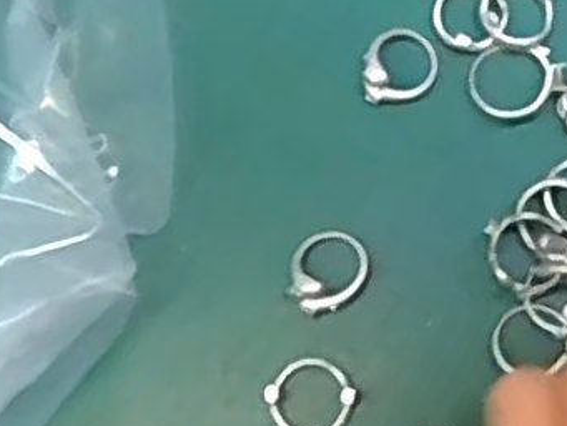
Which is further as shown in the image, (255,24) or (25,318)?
(255,24)

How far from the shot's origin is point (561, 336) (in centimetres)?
27.6

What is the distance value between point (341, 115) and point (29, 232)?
3.42 inches

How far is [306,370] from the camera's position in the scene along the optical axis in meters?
0.288

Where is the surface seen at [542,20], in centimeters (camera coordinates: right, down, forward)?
(7.2, -5.3, 29.4)

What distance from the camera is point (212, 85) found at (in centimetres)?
30.6

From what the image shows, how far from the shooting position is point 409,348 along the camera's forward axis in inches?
11.33

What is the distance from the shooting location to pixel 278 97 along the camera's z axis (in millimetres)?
305

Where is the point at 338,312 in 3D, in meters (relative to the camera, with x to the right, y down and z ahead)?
(0.015, 0.026, 0.290)

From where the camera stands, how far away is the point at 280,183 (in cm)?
30.1

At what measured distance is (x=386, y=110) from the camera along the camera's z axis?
29.8 cm

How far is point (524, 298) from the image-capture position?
282 mm

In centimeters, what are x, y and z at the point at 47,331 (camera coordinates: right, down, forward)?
(-5.7, 2.8, 27.6)

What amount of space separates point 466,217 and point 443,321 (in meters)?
0.029

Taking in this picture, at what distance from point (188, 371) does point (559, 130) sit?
117 millimetres

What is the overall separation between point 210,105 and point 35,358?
0.266ft

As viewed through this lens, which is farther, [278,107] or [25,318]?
[278,107]

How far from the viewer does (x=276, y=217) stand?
0.298m
